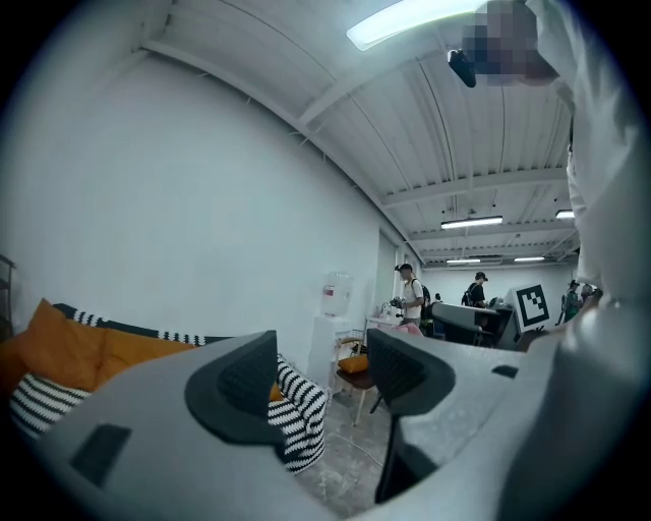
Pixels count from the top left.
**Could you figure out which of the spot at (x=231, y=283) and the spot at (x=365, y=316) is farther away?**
The spot at (x=365, y=316)

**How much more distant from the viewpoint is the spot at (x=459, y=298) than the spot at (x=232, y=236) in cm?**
294.4 cm

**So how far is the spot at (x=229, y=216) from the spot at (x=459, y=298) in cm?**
618.8 cm

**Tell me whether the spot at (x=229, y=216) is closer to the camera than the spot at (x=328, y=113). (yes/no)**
Yes

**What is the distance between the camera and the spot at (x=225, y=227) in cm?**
102.4 cm

